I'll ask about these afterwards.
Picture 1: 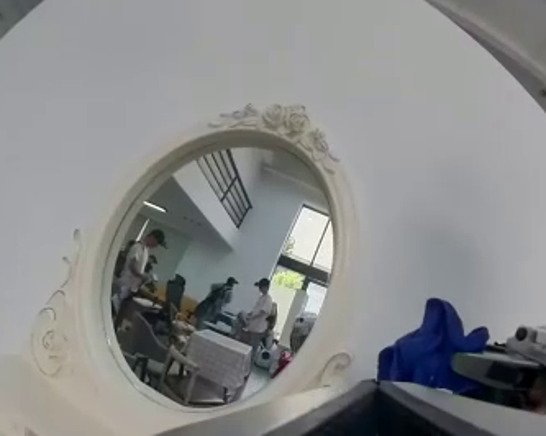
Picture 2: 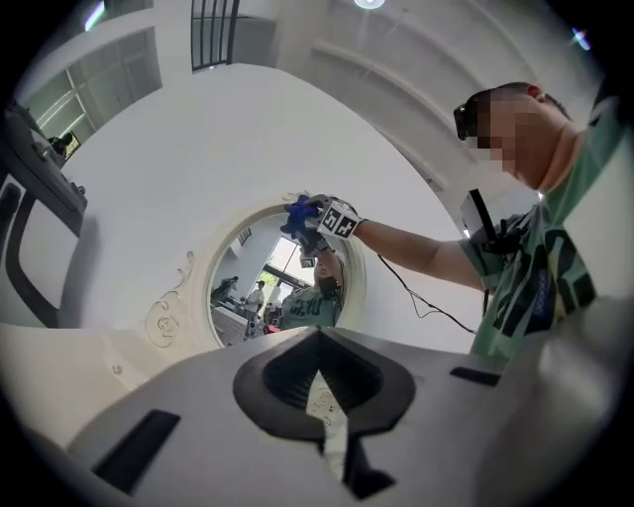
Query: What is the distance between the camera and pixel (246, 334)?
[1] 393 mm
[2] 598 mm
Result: [1] 393 mm
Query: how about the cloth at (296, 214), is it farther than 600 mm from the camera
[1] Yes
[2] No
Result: [2] No
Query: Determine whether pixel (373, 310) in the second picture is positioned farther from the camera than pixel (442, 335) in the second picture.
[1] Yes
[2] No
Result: [2] No
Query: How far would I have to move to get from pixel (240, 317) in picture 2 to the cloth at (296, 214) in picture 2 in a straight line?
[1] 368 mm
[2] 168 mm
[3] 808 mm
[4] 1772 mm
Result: [1] 368 mm
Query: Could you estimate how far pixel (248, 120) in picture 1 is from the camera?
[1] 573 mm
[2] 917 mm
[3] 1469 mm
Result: [1] 573 mm
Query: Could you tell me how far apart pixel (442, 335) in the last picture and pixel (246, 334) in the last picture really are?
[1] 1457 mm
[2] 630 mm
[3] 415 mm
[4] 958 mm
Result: [4] 958 mm
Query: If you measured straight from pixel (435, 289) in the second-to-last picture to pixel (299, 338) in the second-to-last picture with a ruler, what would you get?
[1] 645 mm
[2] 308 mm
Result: [2] 308 mm
